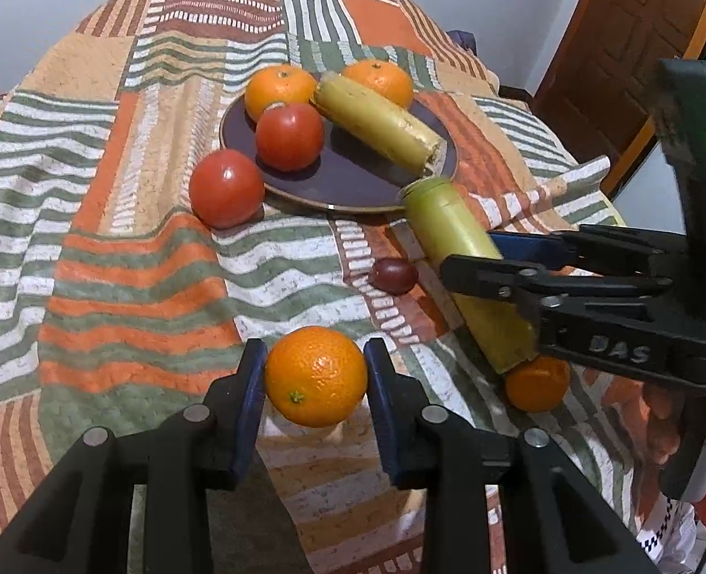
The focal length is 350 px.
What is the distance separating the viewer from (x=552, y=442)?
69 millimetres

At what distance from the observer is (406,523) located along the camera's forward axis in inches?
4.19

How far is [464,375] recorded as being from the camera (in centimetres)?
17.2

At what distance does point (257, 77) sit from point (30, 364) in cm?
25.4

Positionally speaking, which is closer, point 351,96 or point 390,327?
point 390,327

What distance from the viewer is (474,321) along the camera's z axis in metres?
0.167

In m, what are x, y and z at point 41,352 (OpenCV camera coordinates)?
(-0.150, 0.036, 0.115)

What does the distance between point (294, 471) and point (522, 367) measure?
113 millimetres

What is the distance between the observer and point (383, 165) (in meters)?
0.257

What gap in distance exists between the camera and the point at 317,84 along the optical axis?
242mm

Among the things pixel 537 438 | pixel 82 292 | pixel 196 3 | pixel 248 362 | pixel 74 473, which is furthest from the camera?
pixel 196 3

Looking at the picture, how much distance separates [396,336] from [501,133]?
0.275 metres

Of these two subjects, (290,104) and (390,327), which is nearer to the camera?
(390,327)

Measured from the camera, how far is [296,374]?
0.330ft

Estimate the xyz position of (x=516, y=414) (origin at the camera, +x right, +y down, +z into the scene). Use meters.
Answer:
(0.089, 0.069, 0.162)

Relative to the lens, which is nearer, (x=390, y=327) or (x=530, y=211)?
(x=390, y=327)

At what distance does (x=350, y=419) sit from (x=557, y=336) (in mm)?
93

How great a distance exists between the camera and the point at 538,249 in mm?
166

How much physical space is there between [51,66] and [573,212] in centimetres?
56.4

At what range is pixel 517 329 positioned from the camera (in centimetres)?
14.8

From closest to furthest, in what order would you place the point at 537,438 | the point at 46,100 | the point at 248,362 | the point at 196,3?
the point at 537,438 → the point at 248,362 → the point at 46,100 → the point at 196,3

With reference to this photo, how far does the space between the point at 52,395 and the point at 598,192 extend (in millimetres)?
506

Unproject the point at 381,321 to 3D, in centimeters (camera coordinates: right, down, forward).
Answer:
(1.5, 1.8, 18.1)
